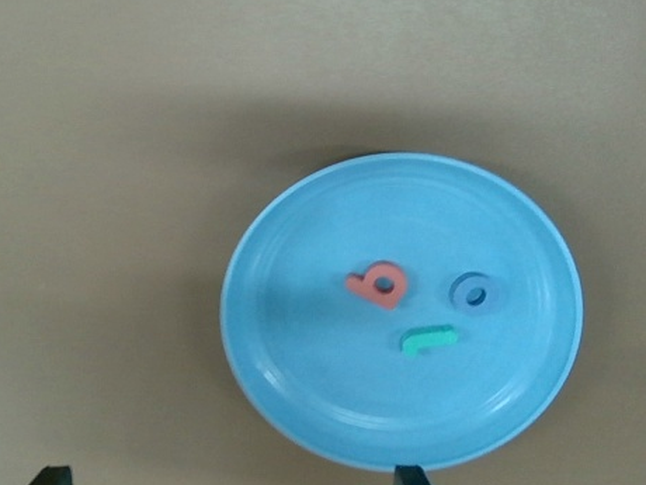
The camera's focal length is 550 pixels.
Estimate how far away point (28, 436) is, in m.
0.41
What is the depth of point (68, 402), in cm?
38.9
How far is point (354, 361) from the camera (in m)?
0.33
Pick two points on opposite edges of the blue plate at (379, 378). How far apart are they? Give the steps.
Physical span ≈ 19.3 cm
Edge pixels: (222, 320), (580, 301)
Span in the image = sqrt((580 - 222)^2 + (320 - 301)^2) = 359 px
